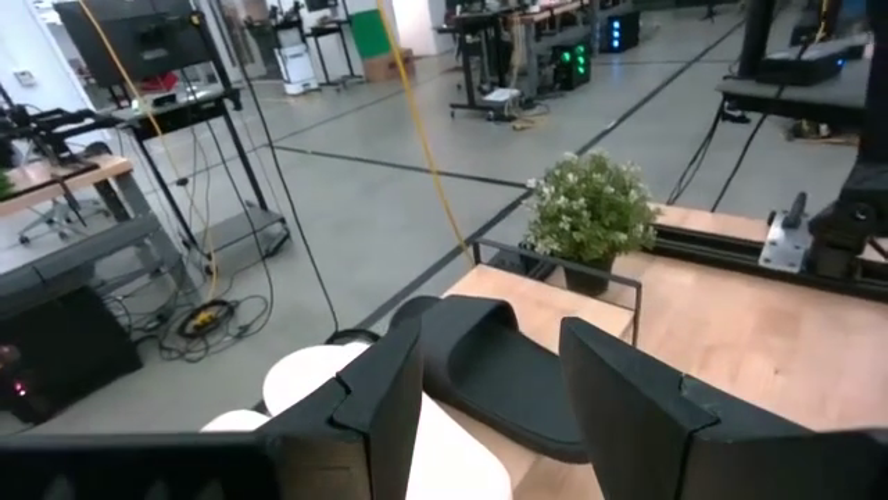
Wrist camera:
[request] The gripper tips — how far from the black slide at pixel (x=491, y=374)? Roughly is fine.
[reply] about 28 centimeters
